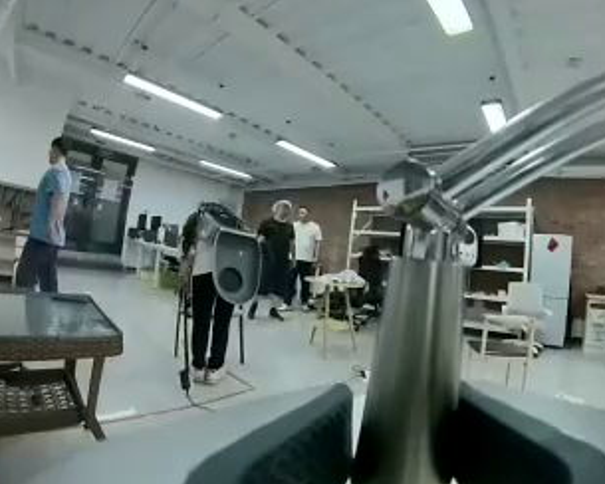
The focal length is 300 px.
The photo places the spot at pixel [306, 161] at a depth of 17.4 feet.
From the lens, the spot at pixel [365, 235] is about 16.3 feet away.
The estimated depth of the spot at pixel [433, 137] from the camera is 13.2 feet.
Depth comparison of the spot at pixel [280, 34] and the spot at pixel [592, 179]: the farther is the spot at pixel [592, 179].
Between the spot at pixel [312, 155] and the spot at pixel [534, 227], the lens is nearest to the spot at pixel [534, 227].
